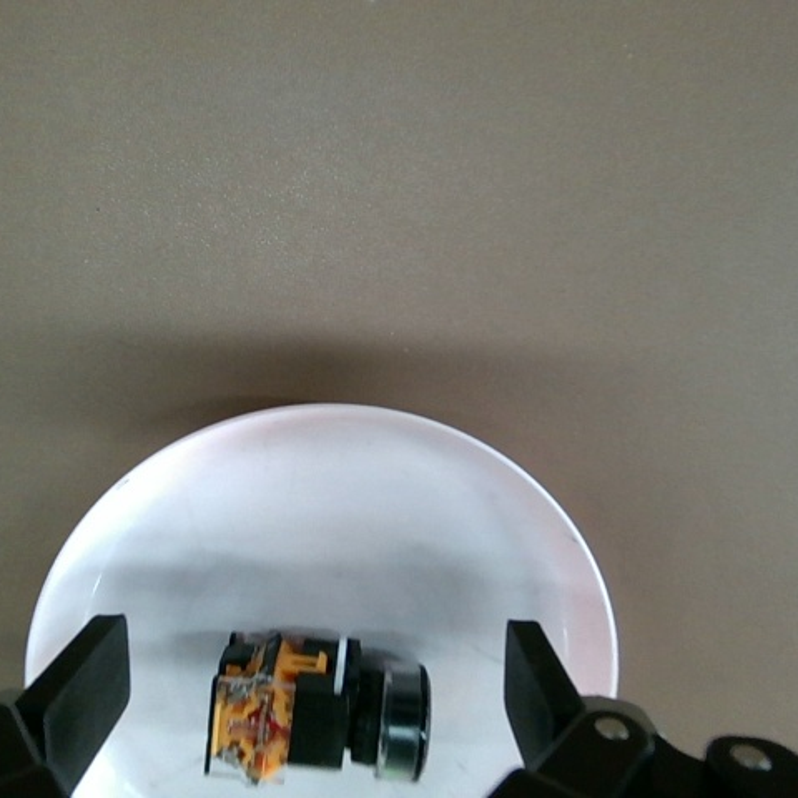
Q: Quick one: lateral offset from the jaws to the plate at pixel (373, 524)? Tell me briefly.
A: From here, 1.4cm right.
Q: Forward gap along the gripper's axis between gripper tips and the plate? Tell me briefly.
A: Close to 4.5cm.
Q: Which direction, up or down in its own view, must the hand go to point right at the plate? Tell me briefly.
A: Up.
